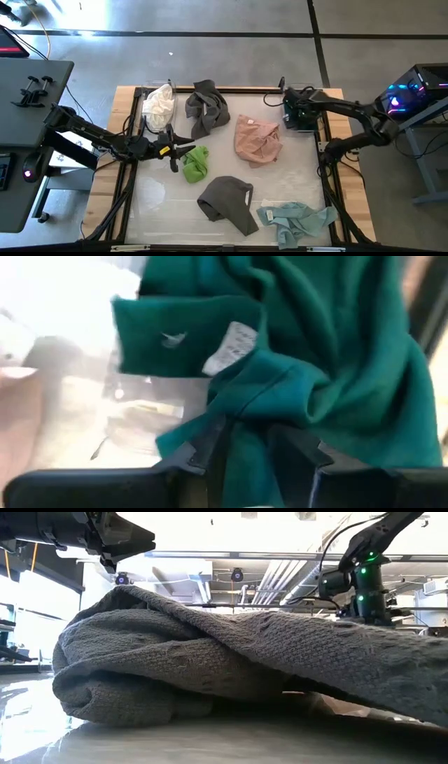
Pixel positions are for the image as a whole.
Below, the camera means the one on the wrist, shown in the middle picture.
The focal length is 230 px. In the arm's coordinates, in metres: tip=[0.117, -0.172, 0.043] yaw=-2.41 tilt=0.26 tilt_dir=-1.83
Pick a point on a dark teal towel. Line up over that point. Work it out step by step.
Dark teal towel: at (329, 361)
Spot straight below the gripper: (249, 420)
Gap right in the image ≈ 0.042 m
Gap up in the image ≈ 0.028 m
Image right, in the arm's axes = (cos(yaw), sin(yaw)) = (cos(-2.41), sin(-2.41)) = (-0.744, -0.668)
Image up, in the arm's axes = (-sin(yaw), cos(yaw)) = (0.668, -0.744)
Move = gap right × image right + gap up × image up = 0.042 × (-0.744, -0.668) + 0.028 × (0.668, -0.744) = (-0.013, -0.049) m
Target = tip + move = (0.117, -0.172) + (-0.013, -0.049) = (0.104, -0.221) m
Length of the move = √((-0.013)² + (-0.049)²) = 0.051 m
Lined up to begin with (within 0.02 m)? 0.051 ≥ 0.02, so no
